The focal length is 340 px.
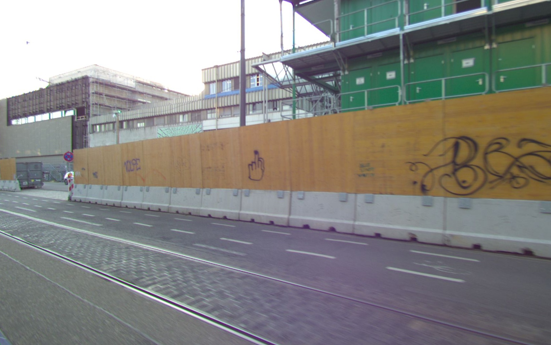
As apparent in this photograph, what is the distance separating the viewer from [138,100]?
7140cm

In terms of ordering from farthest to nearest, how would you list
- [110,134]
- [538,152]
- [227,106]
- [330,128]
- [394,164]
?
[110,134] > [227,106] > [330,128] > [394,164] > [538,152]

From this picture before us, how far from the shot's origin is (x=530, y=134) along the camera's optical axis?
6433 mm

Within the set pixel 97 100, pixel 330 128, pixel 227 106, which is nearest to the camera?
pixel 330 128

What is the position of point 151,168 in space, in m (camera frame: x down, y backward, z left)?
(-0.17, -14.30, 5.37)

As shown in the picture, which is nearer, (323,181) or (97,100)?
(323,181)

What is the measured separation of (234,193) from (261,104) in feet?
110

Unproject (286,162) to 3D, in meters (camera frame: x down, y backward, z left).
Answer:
(-0.28, -9.79, -0.30)

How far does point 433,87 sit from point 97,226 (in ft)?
39.3

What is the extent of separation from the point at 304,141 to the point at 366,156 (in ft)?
5.96

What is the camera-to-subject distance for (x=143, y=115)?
53.8 m

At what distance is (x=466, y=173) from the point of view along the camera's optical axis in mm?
7057

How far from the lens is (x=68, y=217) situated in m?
12.2

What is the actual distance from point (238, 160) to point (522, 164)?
24.2 feet

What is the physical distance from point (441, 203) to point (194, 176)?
8372mm

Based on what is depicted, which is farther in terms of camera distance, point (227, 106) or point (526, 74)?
point (227, 106)

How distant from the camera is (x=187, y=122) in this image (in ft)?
171

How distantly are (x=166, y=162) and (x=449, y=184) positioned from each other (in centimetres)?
1031

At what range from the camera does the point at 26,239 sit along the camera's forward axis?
7.78 metres

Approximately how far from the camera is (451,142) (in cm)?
720

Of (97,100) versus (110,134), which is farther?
(97,100)

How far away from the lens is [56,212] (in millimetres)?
14073

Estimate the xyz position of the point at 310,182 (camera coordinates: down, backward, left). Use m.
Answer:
(0.26, -9.35, -0.96)
